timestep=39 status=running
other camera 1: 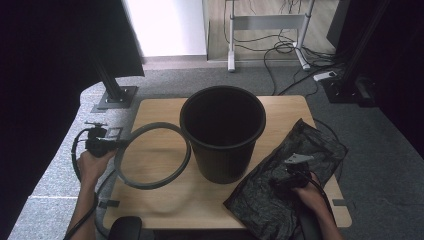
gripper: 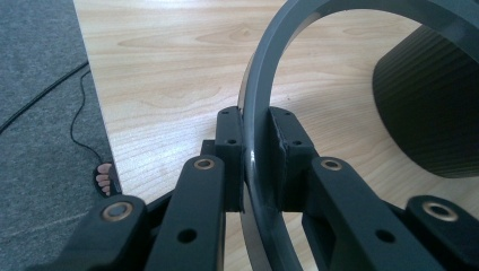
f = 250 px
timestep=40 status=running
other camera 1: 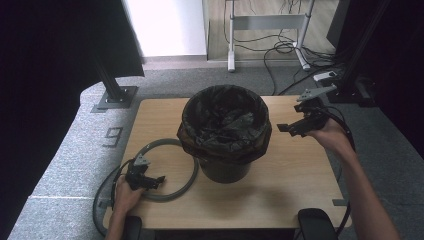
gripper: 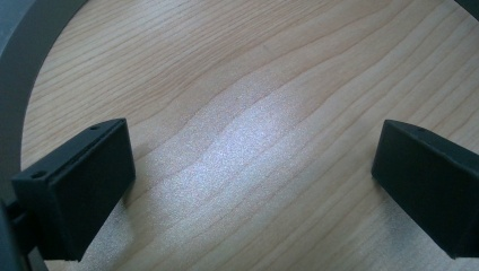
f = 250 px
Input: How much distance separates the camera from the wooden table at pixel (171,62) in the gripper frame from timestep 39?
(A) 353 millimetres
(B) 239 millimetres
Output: (B)
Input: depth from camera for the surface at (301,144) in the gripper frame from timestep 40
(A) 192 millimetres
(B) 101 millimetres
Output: (B)
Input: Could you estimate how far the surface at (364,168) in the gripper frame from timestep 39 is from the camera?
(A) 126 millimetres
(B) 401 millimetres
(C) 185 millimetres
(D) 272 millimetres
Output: (D)
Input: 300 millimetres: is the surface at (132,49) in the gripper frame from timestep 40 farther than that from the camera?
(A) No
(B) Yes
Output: (A)
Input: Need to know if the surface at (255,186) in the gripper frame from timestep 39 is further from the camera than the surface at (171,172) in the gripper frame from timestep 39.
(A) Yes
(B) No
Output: (B)
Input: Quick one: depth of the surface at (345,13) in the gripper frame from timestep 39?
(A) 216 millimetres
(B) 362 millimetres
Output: (B)
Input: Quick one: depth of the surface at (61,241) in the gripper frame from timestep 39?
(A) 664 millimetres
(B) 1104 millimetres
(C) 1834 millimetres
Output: (A)
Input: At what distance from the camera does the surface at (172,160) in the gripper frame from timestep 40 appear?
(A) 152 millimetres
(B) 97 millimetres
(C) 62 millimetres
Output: (B)
